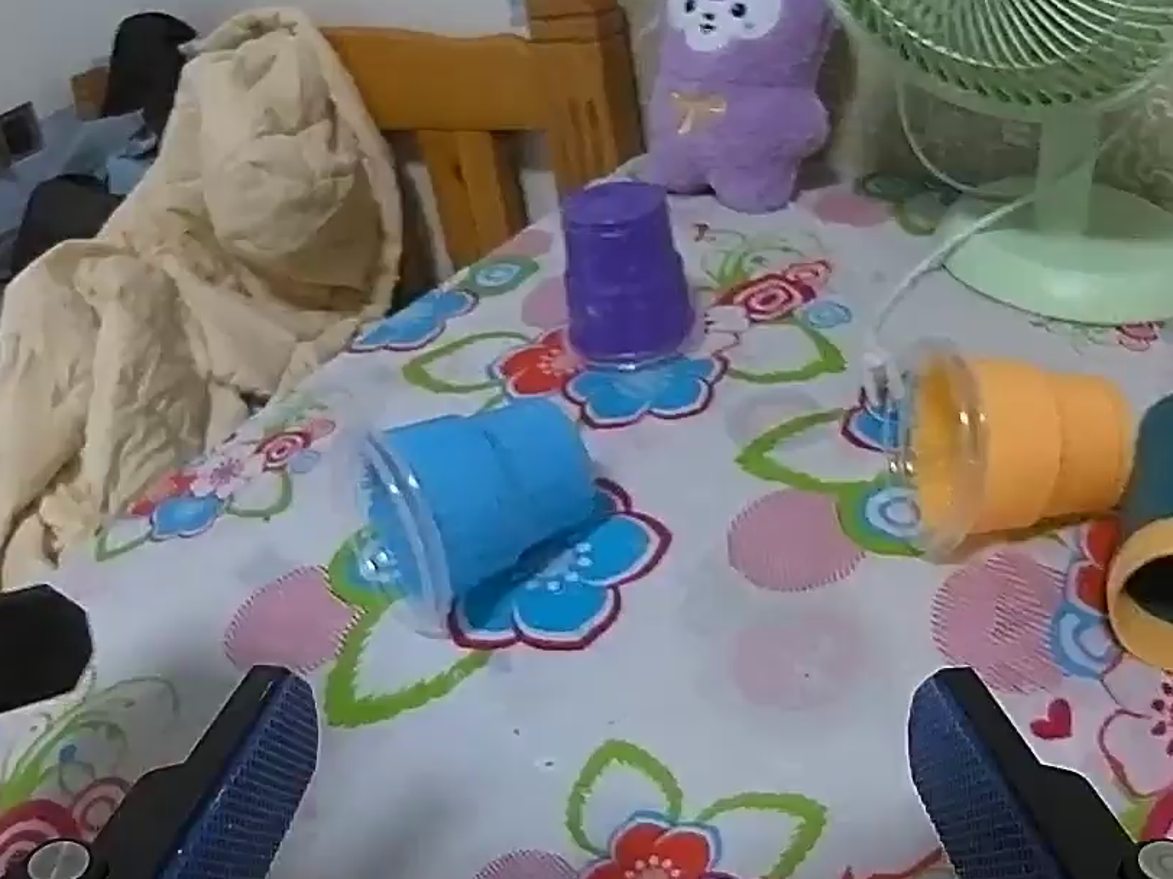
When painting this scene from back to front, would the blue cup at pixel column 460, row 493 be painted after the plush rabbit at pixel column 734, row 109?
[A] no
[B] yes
[B]
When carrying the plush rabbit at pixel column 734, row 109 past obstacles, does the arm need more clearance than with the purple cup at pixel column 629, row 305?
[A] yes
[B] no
[A]
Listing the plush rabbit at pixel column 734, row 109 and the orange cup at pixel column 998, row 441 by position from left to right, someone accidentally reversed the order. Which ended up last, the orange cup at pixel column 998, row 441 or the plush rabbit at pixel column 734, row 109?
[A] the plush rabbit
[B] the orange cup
[A]
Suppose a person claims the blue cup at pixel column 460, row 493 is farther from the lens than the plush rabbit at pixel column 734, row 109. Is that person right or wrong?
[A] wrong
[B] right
[A]
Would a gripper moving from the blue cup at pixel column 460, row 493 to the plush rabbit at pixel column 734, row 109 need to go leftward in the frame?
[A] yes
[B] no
[B]
